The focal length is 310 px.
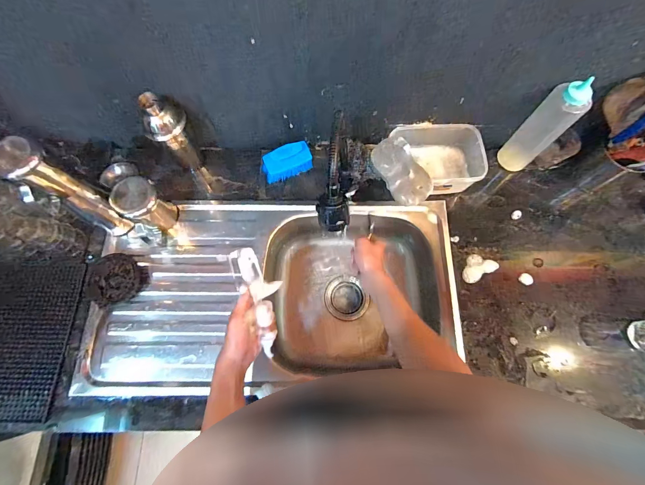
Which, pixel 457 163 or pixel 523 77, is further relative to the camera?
pixel 457 163

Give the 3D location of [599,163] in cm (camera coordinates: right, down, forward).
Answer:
(62.2, -17.7, 68.7)

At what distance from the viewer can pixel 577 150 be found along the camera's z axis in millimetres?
681

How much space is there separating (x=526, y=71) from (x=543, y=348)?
0.534m

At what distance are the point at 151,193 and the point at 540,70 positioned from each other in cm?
76.2

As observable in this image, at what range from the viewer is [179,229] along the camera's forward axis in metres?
0.813

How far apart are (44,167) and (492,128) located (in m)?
0.838

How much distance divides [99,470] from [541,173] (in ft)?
5.939

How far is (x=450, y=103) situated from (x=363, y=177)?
23.2cm

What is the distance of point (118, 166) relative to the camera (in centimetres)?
71.4

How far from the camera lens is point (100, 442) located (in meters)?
1.234

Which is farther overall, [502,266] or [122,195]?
[502,266]

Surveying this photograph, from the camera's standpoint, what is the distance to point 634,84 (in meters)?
0.534

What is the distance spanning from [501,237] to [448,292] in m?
0.183

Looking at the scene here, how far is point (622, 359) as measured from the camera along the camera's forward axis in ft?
2.002

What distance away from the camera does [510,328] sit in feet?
2.058

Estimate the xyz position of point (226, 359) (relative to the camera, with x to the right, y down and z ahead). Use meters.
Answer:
(-0.144, 0.175, 0.471)

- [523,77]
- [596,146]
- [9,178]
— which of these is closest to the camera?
[9,178]

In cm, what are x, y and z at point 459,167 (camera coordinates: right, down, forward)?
(31.9, -17.4, 71.8)

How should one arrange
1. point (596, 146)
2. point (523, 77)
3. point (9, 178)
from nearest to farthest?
1. point (9, 178)
2. point (523, 77)
3. point (596, 146)

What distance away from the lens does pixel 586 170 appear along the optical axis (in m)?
0.703

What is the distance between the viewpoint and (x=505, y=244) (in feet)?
2.244

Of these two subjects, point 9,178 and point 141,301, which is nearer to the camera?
point 9,178
